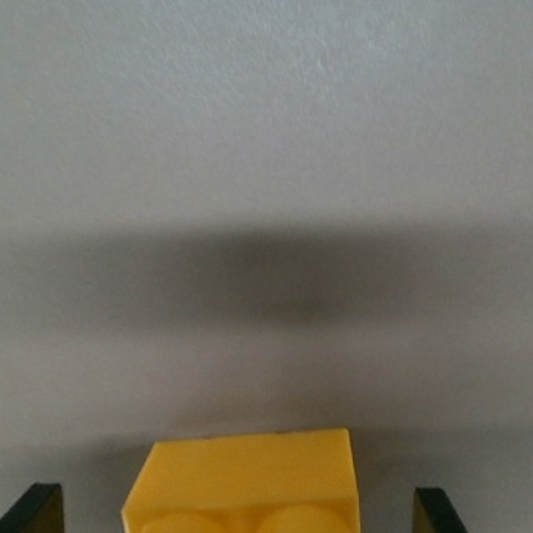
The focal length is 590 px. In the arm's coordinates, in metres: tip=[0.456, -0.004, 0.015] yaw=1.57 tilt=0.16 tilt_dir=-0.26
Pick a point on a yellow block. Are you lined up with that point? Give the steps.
Yellow block: pixel (245, 521)
Going straight down, the gripper lands at: (240, 499)
Error right in the image ≈ 0.002 m
Error up in the image ≈ 0.002 m
Image right, in the arm's axes = (cos(yaw), sin(yaw)) = (cos(1.57), sin(1.57)) = (0.001, 1.000)
Image up, in the arm's axes = (-sin(yaw), cos(yaw)) = (-1.000, 0.001)
Move = error right × image right + error up × image up = 0.002 × (0.001, 1.000) + 0.002 × (-1.000, 0.001) = (-0.002, 0.002) m
Goal = tip + move = (0.456, -0.004) + (-0.002, 0.002) = (0.454, -0.002) m
Length of the move = √((-0.002)² + 0.002²) = 0.003 m
Lined up (within 0.02 m)? 0.003 < 0.02, so yes
